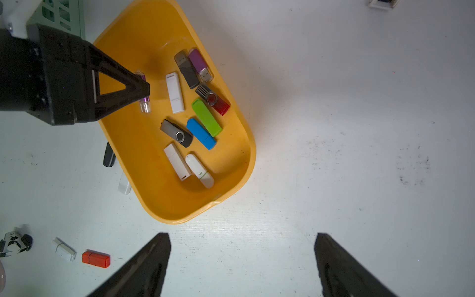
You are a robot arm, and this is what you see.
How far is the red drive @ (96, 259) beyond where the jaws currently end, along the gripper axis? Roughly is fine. 5 inches.
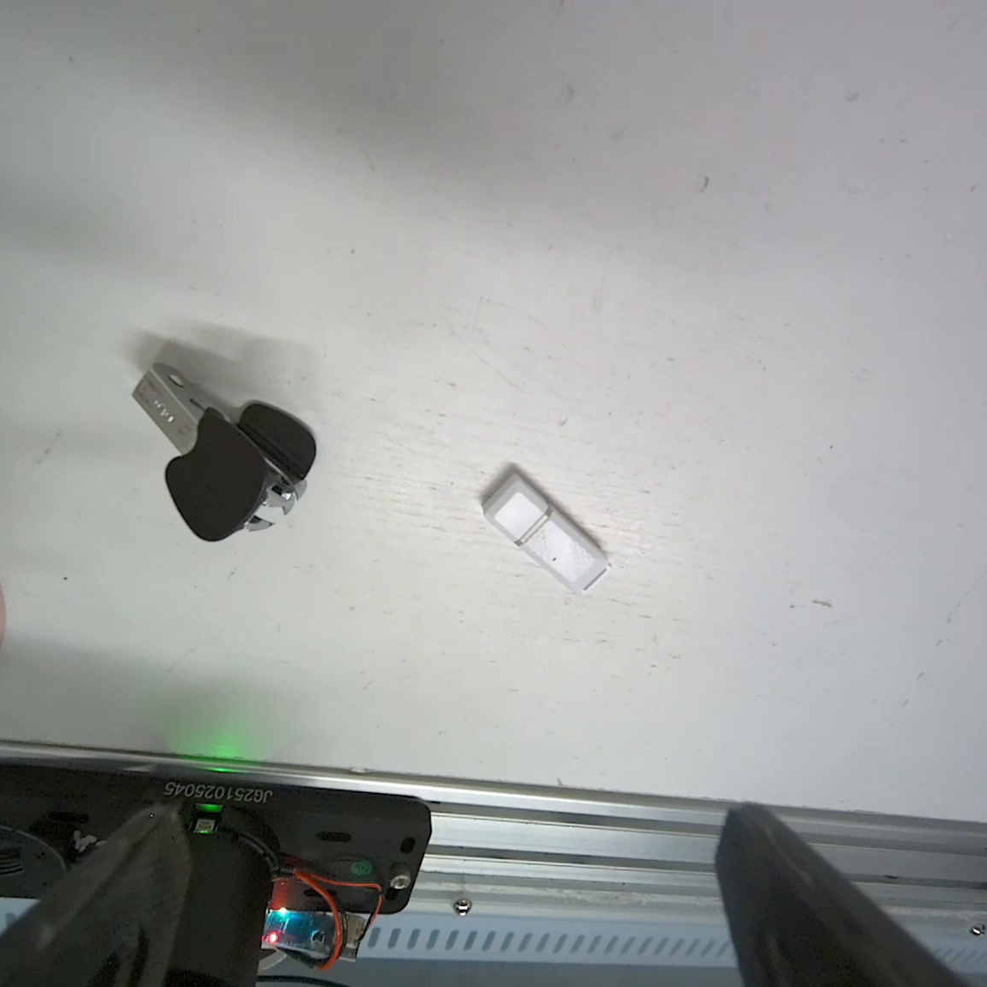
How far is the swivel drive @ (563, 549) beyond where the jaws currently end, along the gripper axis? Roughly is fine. 5 inches.
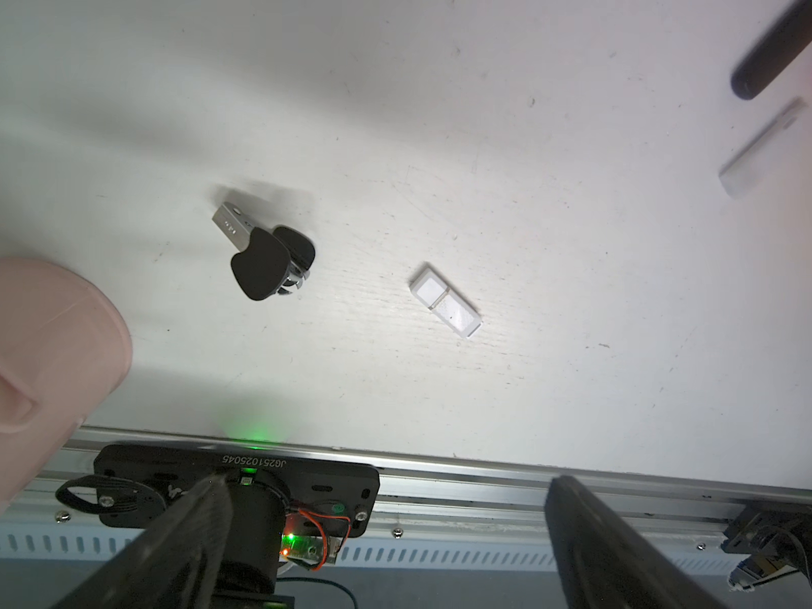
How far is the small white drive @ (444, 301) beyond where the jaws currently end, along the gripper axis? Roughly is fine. 5 inches.
